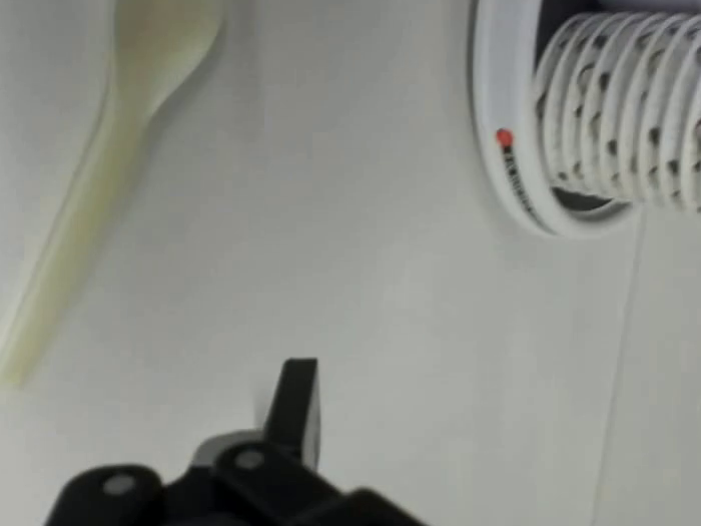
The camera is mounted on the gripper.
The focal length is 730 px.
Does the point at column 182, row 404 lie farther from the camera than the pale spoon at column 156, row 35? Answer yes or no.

Yes

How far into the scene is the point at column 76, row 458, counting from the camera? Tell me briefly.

Around 253 millimetres.

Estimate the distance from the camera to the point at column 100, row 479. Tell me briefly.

It's about 108 millimetres away.

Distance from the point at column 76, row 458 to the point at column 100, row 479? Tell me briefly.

That's roughly 159 millimetres.

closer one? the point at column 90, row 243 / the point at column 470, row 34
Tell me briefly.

The nearer one is the point at column 90, row 243.

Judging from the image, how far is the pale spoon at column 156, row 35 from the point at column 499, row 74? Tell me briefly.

Straight line: 161 millimetres.

